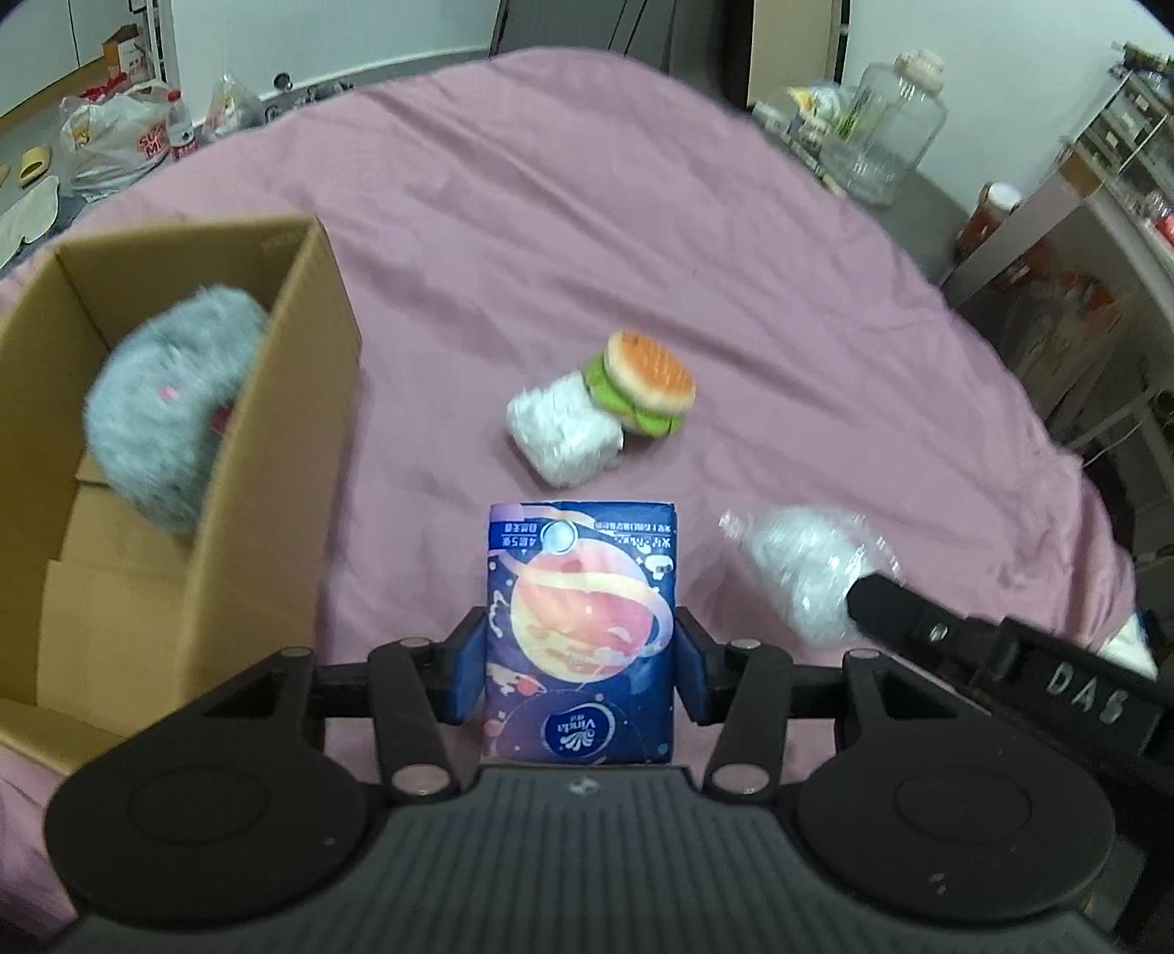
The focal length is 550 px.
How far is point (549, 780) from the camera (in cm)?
6.1
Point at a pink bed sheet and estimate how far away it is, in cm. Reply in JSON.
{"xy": [511, 210], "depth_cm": 31.7}
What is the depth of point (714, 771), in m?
0.06
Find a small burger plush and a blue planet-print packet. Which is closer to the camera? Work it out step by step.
Small burger plush: at (637, 379), depth ≈ 22.7 cm
Blue planet-print packet: at (580, 577), depth ≈ 13.0 cm
Compare the depths: 13.0 < 22.7
Closer to the camera: blue planet-print packet
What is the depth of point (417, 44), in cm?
105.6
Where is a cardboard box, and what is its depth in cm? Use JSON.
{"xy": [124, 617], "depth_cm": 16.8}
